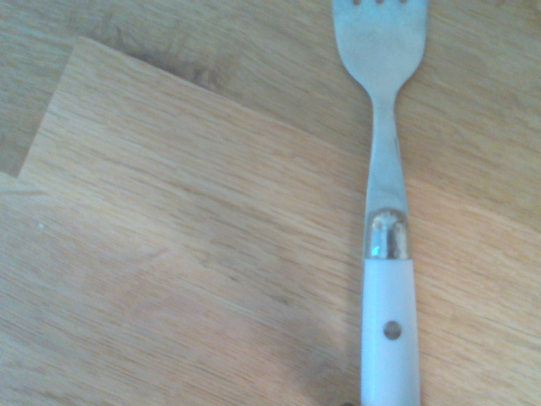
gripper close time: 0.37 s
For this image, determine the depth of the fork seen at [386, 212]. Use cm. Roughly is fine. Number only.
14
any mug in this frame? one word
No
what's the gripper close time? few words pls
0.37 s
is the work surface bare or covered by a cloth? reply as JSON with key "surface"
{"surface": "bare"}
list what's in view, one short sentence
A metal fork with a white handle is lying on a wooden surface.
